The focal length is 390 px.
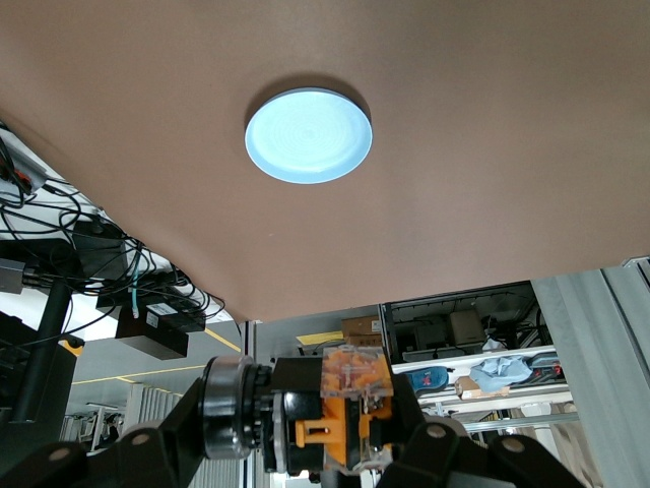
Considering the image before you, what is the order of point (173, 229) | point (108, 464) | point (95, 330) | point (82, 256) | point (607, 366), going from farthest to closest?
1. point (607, 366)
2. point (95, 330)
3. point (82, 256)
4. point (173, 229)
5. point (108, 464)

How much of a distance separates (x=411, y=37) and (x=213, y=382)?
0.472m

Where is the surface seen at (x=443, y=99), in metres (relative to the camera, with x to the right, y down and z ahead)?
(0.165, -0.208, 0.556)

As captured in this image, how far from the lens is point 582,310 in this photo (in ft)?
5.079

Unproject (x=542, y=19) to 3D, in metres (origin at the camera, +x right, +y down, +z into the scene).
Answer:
(0.257, -0.269, 0.464)

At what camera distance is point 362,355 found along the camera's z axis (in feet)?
0.489

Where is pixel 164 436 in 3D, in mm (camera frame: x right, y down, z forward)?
(-47, 55, 113)

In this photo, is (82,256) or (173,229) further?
(82,256)

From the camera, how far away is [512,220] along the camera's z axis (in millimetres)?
858

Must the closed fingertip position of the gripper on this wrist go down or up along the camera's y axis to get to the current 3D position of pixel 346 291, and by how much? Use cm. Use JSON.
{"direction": "down", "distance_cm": 7.1}

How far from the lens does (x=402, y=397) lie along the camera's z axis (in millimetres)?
133

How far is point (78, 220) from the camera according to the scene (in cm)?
75.1

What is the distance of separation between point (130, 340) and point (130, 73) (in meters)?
0.771

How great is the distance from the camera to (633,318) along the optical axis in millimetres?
1247

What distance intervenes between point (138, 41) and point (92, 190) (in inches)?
12.55

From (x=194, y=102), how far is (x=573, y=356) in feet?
5.849

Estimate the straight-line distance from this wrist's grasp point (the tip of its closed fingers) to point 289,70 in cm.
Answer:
43.9

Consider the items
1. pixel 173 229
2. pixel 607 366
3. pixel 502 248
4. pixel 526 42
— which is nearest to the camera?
pixel 526 42

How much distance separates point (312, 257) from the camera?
0.939m

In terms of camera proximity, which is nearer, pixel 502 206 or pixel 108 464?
pixel 108 464

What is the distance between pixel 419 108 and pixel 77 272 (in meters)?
0.821

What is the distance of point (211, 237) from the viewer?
827mm

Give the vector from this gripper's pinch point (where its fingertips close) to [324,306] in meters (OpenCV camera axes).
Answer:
(0.003, 0.128, 1.055)

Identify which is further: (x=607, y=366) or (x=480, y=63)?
(x=607, y=366)

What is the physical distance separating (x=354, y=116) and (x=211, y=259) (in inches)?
20.06

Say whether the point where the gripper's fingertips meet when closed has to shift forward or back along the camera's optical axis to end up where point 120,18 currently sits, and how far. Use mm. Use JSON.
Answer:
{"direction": "forward", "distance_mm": 261}

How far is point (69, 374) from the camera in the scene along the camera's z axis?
97.4cm
